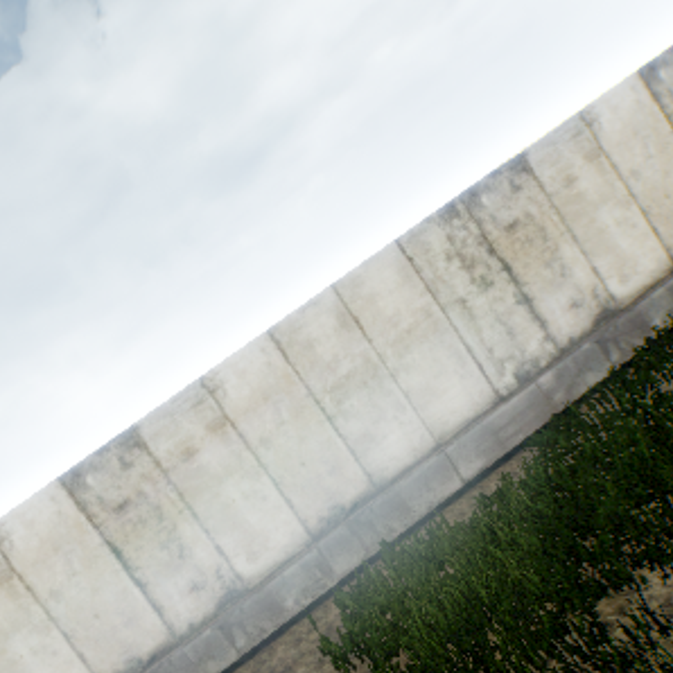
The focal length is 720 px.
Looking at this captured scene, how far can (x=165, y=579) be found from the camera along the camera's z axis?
9655 mm

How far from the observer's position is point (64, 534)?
30.4ft

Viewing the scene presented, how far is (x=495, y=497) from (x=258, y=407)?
344cm

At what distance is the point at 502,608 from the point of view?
23.1 ft

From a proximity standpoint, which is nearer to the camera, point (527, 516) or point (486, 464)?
point (527, 516)

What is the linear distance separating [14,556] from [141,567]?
1766 mm

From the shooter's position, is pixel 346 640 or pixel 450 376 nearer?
pixel 346 640

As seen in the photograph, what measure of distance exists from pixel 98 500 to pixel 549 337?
7360 millimetres

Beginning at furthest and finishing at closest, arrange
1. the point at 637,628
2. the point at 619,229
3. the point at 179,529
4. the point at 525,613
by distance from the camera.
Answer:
the point at 619,229 > the point at 179,529 > the point at 525,613 > the point at 637,628

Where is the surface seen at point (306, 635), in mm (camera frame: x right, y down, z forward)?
(-421, 4211, 9736)

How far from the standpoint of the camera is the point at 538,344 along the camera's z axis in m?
12.1

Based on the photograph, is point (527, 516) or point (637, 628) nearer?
point (637, 628)

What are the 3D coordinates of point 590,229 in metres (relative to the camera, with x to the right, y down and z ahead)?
(3.80, -1.53, 12.65)

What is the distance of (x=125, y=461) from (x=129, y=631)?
7.90 ft

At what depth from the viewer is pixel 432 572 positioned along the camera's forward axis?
29.9 ft

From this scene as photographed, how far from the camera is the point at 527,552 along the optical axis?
26.2 ft

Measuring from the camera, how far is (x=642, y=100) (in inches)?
522

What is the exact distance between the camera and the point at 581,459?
9493 mm

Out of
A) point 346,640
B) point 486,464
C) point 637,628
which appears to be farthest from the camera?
point 486,464

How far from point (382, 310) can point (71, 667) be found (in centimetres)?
689

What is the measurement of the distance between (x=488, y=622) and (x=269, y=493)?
3818 mm

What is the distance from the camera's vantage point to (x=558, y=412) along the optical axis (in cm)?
1202

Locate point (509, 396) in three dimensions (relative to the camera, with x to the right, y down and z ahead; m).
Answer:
(2.55, 1.02, 11.81)
